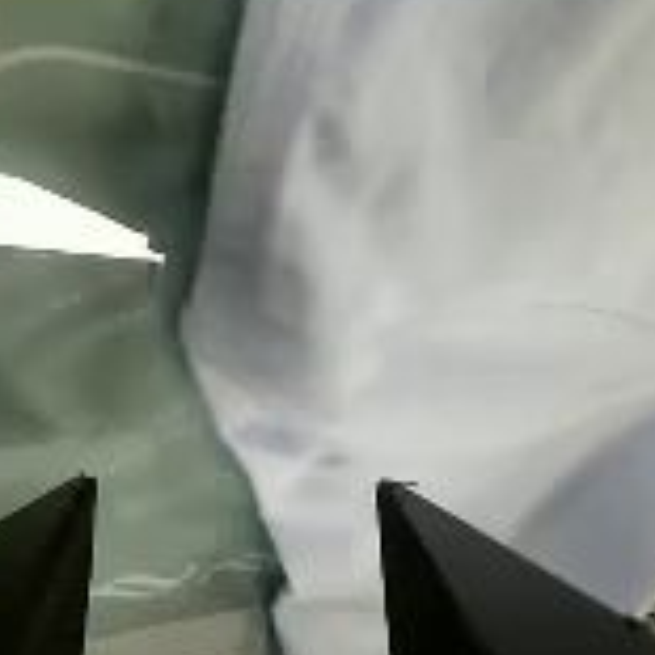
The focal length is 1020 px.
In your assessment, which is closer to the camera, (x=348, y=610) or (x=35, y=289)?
(x=35, y=289)

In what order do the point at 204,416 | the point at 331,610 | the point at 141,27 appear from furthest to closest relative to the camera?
the point at 331,610 > the point at 204,416 > the point at 141,27

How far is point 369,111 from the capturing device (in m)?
0.160

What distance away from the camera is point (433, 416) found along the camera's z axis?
0.249m

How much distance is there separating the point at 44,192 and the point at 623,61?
111 mm

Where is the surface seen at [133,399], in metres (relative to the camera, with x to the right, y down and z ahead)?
(-0.035, 0.013, 0.181)

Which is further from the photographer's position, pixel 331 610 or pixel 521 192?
pixel 331 610

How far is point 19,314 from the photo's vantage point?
152mm

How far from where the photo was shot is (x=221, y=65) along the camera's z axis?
0.466 ft

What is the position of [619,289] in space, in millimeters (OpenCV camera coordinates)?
(71, -9, 255)

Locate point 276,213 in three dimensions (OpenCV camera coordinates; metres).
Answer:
(-0.008, -0.019, 0.166)

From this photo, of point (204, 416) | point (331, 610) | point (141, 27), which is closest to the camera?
point (141, 27)

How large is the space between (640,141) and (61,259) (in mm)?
125

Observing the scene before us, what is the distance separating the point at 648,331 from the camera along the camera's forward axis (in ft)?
0.929

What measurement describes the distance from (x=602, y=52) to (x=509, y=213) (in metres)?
0.035

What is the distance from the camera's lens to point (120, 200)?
0.148m

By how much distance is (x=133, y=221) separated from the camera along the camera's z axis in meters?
0.152

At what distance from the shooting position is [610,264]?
0.801ft

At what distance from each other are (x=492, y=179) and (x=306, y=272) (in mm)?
42

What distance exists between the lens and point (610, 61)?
190mm

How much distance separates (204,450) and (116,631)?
6.5 cm

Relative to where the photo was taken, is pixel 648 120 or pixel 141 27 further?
pixel 648 120
